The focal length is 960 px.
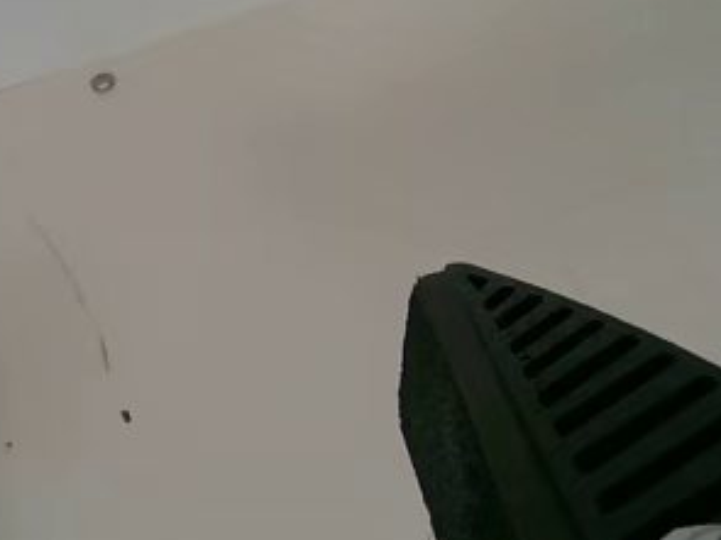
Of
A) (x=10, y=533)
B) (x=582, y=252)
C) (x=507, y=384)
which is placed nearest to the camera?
(x=507, y=384)

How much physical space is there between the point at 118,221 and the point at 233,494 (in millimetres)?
161

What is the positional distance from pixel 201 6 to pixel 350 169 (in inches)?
5.46

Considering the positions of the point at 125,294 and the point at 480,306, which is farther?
the point at 125,294

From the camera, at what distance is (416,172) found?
0.523 metres

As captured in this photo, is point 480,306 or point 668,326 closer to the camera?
point 480,306

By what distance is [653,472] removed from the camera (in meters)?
0.089

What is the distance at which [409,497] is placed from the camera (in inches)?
17.38

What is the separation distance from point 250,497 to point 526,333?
35.0 cm

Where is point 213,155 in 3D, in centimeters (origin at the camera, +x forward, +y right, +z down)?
(52.4, -8.2, -6.4)

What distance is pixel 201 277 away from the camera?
488 millimetres

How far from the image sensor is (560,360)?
0.104m

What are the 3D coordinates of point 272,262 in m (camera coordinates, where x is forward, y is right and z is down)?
(0.494, -0.046, -0.004)

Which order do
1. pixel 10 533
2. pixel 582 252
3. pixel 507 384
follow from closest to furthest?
pixel 507 384
pixel 10 533
pixel 582 252

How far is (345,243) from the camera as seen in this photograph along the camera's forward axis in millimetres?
501

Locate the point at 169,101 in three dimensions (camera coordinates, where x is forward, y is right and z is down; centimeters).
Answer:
(54.1, -11.0, -9.8)

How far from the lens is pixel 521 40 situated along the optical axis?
1.861ft

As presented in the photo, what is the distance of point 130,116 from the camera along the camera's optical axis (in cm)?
53.5

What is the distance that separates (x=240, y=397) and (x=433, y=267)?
0.118m

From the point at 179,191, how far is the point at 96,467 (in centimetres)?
15.6

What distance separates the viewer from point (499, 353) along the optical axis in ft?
0.345

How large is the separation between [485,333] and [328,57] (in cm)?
46.9

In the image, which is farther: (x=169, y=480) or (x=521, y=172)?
(x=521, y=172)
